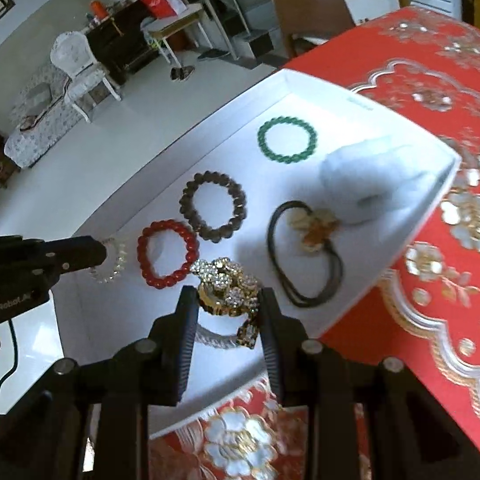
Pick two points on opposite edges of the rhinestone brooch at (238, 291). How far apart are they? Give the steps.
Real span ≈ 2.6 cm
Edge pixels: (213, 315), (253, 277)
Span in the image = √((253 - 213)² + (315 - 277)²) = 55 px
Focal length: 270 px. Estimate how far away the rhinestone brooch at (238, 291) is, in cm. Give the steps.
Depth = focal length · real span / span in the image = 270 · 2.6 / 55 = 12.8 cm
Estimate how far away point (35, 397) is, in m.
0.05
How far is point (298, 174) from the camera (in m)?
0.22
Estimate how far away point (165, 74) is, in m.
2.37
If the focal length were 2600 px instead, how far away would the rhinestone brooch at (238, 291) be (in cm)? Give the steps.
Depth = focal length · real span / span in the image = 2600 · 2.6 / 55 = 122.9 cm
